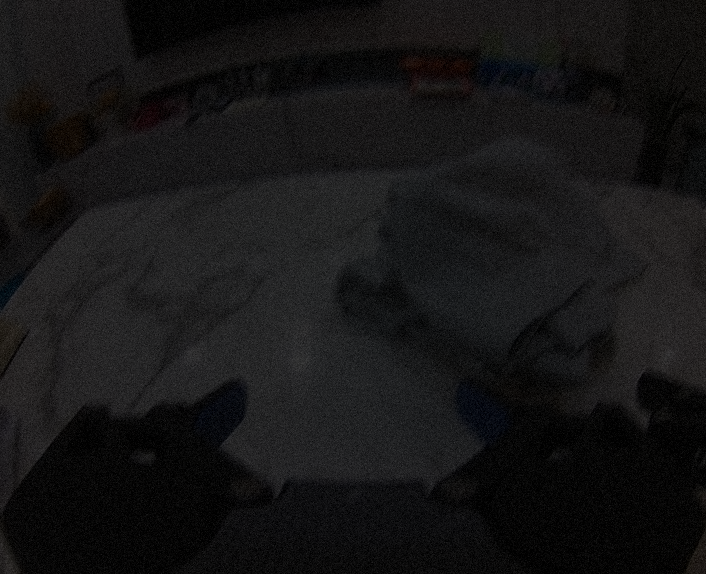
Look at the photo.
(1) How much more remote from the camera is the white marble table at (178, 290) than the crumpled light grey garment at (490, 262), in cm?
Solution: 12.7 centimetres
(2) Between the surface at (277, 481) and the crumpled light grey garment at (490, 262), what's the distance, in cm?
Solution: 18.3 centimetres
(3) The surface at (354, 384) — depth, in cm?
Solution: 23.7 centimetres
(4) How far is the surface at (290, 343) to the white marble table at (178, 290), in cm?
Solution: 14.7 centimetres
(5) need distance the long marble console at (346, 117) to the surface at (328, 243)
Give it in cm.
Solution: 115.3 centimetres
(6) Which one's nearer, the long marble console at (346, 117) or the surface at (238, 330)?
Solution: the surface at (238, 330)
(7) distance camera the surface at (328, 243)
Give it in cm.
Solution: 36.1 centimetres
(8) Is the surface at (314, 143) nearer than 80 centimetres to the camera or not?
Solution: no
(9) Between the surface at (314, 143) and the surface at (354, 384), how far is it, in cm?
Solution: 135.9 centimetres
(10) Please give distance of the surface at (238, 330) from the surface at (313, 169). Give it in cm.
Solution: 132.5 centimetres
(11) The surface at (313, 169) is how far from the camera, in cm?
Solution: 149.0 centimetres
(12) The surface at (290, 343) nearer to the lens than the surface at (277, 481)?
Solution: no
